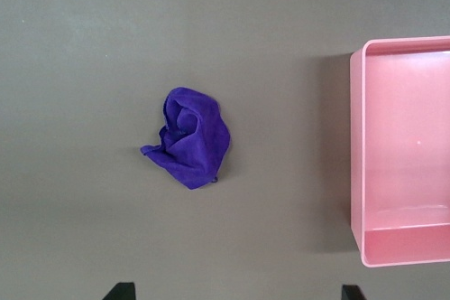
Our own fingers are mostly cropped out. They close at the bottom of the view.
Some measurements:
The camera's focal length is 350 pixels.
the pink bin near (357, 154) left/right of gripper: Right
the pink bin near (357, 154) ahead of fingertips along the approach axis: 35.5 centimetres
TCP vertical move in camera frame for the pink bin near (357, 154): Up
